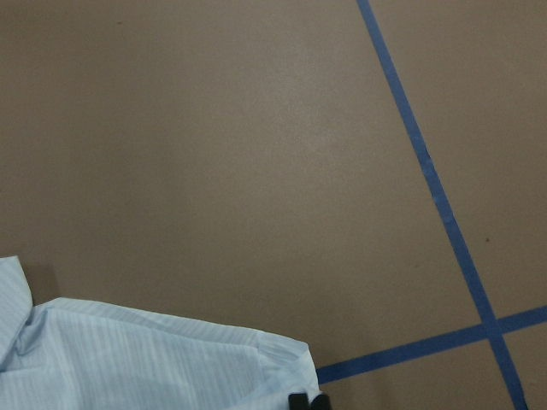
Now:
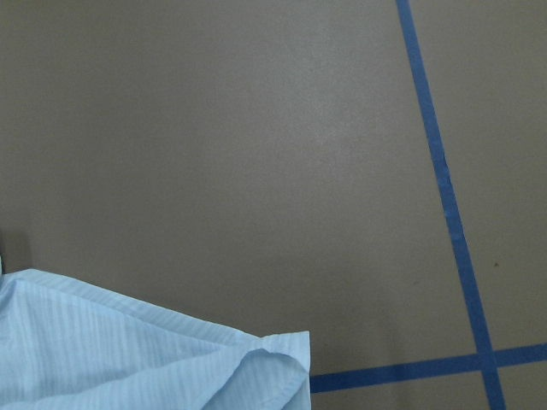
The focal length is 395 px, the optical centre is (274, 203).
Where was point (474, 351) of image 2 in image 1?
[479, 322]
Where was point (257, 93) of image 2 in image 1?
[249, 113]
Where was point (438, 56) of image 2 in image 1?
[408, 61]
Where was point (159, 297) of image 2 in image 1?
[182, 309]
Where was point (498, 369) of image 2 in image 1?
[504, 335]
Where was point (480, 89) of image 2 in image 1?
[450, 85]
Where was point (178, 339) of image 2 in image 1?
[204, 345]
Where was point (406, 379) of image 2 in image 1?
[420, 356]
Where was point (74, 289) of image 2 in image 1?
[102, 311]
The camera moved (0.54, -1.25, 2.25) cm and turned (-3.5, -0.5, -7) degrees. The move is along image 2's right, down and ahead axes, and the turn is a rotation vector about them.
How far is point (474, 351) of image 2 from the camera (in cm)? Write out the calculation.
In image 1: (479, 322)
Lens distortion: small
With the camera's turn undone = (479, 322) rotated by (3.5, 0.5, 7) degrees = (465, 320)
Disparity in y = 320 - 351 = -31 px
Pixels from centre = 320 - 203 = 117 px
Depth = (focal length * move down - pixels from centre * move ahead) / disparity = (395 * (-1.25) - 117 * 2.25) / (-31) = (-493.75 - 263.25) / (-31) = -757 / (-31) = 24.4 cm
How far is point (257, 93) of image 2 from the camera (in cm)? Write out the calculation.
In image 1: (249, 113)
Lens distortion: small
With the camera's turn undone = (249, 113) rotated by (3.5, 0.5, 7) degrees = (265, 85)
Disparity in x = 265 - 257 = 8 px, too small to triangulate
Depth by eye ~ 29.3 cm
